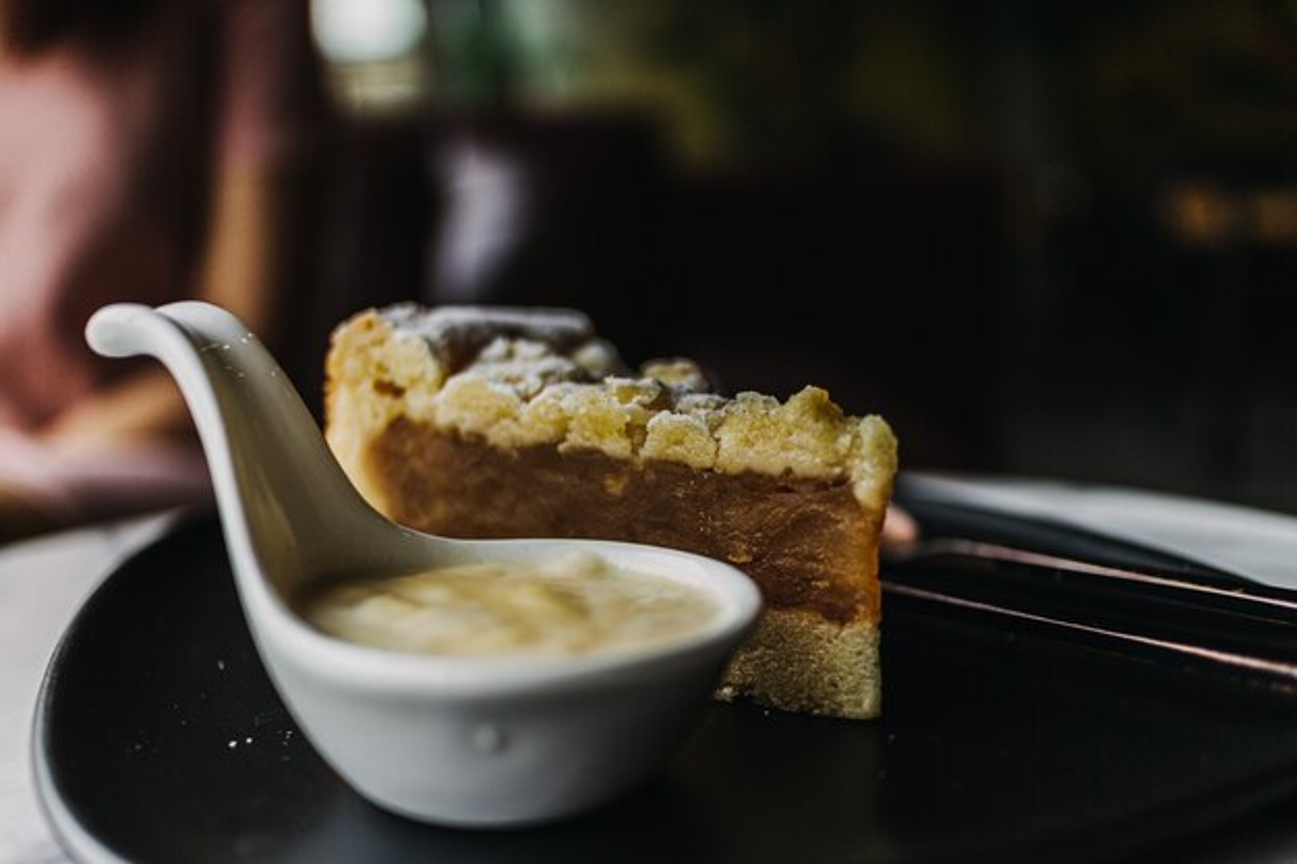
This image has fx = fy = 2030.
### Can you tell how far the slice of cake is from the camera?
0.372 meters.

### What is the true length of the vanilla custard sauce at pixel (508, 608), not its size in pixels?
0.063 meters.

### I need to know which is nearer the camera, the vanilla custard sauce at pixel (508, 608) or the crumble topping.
The vanilla custard sauce.

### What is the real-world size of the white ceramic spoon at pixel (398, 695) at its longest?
0.100 meters.

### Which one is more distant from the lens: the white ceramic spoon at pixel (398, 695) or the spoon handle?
The spoon handle.

